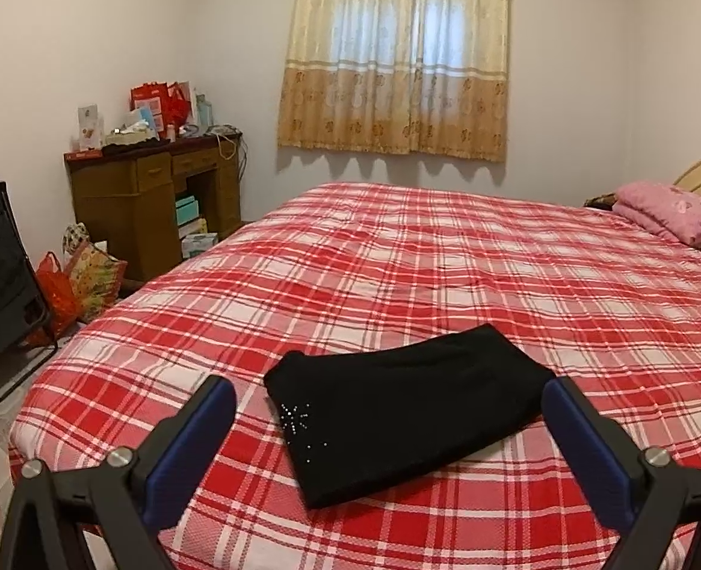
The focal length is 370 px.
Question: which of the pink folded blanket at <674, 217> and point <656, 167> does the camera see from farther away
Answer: Point <656, 167>.

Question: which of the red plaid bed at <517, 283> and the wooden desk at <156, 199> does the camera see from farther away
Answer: The wooden desk.

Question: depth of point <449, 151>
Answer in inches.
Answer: 83.9 inches.

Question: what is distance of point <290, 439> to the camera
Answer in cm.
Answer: 30.6 centimetres.

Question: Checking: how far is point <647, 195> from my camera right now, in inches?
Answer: 45.7 inches.

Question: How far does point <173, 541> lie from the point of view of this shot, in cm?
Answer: 21.1 centimetres.

